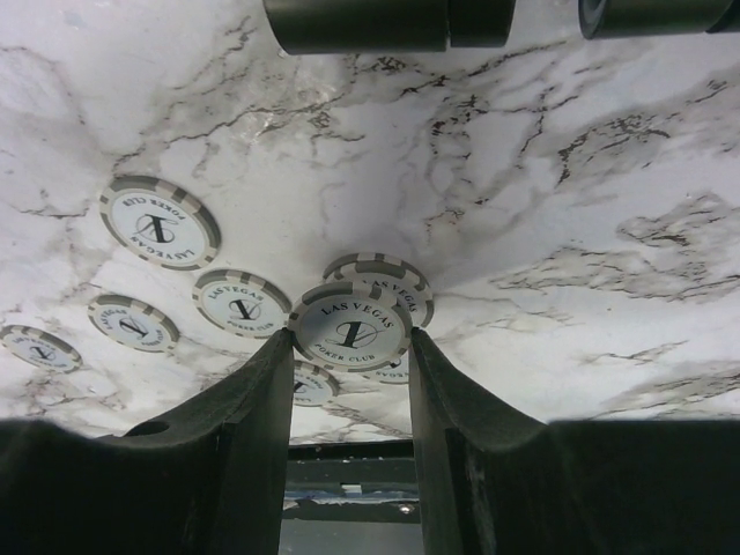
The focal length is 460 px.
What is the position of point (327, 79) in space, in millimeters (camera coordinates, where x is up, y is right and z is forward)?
(48, -11, 108)

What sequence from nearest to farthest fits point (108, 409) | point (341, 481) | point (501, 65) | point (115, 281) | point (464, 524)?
point (464, 524), point (501, 65), point (115, 281), point (108, 409), point (341, 481)

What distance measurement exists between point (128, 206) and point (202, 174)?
31mm

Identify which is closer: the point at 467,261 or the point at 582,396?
the point at 467,261

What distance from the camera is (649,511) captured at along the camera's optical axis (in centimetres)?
3.0

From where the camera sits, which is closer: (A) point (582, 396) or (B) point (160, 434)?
(B) point (160, 434)

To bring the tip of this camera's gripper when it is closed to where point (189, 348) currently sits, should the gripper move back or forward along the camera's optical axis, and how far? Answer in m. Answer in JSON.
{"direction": "forward", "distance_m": 0.067}

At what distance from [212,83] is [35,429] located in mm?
100

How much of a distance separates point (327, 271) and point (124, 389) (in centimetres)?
18.0

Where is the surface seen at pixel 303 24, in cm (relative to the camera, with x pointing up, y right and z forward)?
(4.2, -1.2, 7.5)

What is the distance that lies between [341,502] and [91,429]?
195 mm

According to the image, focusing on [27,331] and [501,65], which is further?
[27,331]

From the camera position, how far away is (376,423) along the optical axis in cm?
24.7

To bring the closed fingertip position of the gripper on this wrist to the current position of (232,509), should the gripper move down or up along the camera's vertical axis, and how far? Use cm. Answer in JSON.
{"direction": "down", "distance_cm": 1.7}

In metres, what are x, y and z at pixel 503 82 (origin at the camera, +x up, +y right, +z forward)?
(0.045, 0.030, 0.103)

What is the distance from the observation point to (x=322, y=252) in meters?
0.153

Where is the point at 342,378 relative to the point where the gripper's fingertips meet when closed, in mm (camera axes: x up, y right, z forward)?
(-27, -8, 67)

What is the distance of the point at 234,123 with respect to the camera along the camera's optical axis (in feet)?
0.398

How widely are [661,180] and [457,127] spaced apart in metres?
0.054

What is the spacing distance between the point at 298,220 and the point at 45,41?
0.254 feet

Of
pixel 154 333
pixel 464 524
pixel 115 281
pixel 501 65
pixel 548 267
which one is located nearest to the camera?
pixel 464 524

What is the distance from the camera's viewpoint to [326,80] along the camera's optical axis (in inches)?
4.28

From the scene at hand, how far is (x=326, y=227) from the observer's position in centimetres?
14.5

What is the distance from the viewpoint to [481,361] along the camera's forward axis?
18.8 centimetres

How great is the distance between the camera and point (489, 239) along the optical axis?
5.45 inches

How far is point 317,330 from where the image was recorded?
0.466 ft

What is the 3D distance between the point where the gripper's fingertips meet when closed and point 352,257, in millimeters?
27
